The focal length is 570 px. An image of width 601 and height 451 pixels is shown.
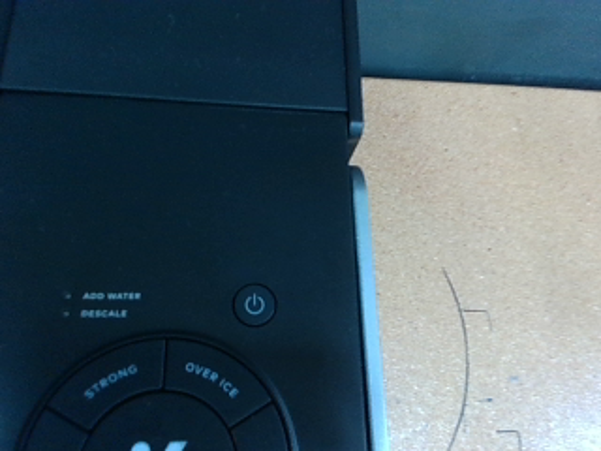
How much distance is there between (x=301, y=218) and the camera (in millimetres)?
174

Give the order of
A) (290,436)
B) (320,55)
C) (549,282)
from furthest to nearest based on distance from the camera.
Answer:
1. (549,282)
2. (320,55)
3. (290,436)

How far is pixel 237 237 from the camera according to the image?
6.65 inches

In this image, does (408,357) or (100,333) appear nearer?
(100,333)

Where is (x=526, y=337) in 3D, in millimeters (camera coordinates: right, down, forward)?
(188, 97, 501)

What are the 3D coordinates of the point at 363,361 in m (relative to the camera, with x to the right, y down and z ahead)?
(0.015, 0.038, 0.161)

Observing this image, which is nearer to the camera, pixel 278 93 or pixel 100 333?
pixel 100 333

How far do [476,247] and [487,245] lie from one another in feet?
0.037

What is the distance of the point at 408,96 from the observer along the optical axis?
56.7 cm

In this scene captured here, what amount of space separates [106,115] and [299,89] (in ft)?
0.203

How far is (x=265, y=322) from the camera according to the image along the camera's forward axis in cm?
16.1

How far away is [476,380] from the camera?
0.480m

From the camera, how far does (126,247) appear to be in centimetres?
16.3

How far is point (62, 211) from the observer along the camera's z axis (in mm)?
164

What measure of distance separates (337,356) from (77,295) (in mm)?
72

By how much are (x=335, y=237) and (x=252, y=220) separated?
0.084ft

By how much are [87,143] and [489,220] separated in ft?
1.413

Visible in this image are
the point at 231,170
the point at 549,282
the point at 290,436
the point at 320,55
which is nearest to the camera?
the point at 290,436

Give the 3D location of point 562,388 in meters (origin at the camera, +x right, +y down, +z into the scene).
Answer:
(0.214, 0.138, 0.490)

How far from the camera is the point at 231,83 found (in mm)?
188

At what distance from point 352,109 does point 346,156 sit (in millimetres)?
18

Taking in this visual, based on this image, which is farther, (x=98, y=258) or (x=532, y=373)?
(x=532, y=373)

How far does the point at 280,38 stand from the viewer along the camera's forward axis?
7.80 inches
